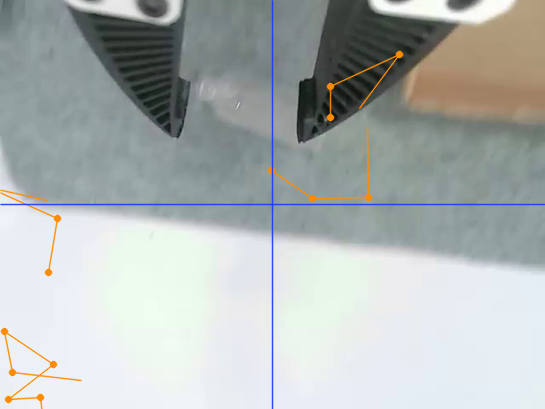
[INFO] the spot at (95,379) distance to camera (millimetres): 336
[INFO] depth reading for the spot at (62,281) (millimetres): 410
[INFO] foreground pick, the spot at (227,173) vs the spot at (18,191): spot at (227,173)
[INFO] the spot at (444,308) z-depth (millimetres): 415
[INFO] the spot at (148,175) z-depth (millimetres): 428
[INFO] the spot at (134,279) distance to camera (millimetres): 410
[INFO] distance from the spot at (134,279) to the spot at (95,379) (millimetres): 104
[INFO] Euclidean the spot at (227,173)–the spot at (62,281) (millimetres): 210
